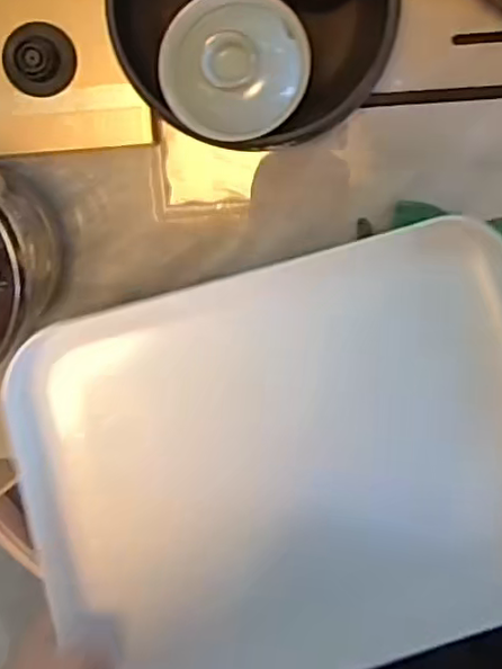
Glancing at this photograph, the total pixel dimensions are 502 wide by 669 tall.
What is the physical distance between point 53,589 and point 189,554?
0.280ft

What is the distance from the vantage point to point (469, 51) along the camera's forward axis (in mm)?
483

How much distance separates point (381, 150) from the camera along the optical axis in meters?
0.506

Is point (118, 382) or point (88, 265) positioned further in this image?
point (88, 265)

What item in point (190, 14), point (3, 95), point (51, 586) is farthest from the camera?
point (3, 95)

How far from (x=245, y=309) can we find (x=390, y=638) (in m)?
0.229

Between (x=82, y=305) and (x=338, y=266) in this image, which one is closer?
(x=338, y=266)

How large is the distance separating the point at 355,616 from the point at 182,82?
36.2 centimetres

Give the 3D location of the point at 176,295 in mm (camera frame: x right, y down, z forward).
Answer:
(-48, -27, 453)

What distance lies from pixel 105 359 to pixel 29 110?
0.661 ft

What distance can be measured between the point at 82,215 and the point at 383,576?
0.330 m

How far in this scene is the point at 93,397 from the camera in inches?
17.94

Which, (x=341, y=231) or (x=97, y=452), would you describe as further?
(x=341, y=231)

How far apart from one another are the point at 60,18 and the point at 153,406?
28.7 cm

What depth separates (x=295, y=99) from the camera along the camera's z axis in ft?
1.364

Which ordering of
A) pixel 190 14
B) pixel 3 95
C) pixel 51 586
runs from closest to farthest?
pixel 190 14 → pixel 51 586 → pixel 3 95

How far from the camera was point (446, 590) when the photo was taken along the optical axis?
48.9 centimetres

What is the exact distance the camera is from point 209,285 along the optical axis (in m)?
0.457

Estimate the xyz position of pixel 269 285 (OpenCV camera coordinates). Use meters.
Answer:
(0.012, -0.034, 0.465)

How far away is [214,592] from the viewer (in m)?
0.489

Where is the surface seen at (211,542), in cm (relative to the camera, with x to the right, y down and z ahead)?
(-2.6, 13.2, 49.0)

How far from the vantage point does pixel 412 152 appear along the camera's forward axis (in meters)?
0.503

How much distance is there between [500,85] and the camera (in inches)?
19.04
